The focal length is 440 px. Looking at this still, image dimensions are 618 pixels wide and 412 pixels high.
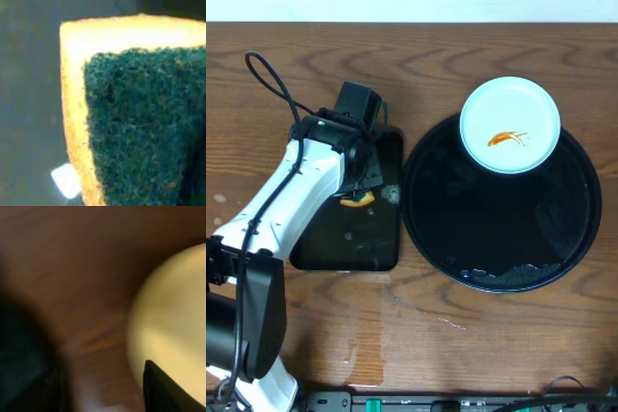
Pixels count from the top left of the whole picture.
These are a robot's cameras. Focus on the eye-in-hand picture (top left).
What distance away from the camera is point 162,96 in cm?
7.9

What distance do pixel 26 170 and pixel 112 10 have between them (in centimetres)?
6.8

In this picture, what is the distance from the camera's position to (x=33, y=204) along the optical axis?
17.4 cm

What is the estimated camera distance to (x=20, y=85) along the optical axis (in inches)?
6.43

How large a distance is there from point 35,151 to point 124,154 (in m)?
0.093

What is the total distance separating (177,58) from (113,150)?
20 millimetres

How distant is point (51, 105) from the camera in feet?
0.535

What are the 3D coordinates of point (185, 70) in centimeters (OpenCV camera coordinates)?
(1.5, -0.6, 7.8)

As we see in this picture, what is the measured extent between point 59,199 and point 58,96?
0.040 m

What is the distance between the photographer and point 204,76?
7.8 cm

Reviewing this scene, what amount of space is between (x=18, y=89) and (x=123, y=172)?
0.302ft

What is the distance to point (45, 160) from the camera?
169mm

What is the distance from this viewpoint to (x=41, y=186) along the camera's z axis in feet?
0.562

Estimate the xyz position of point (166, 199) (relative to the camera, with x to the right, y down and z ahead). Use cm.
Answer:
(1.2, 1.8, 8.0)

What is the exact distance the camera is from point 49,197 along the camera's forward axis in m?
0.172

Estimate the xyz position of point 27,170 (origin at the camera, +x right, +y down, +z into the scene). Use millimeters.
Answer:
(-27, 25, 171)

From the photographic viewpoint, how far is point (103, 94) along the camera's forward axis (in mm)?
80
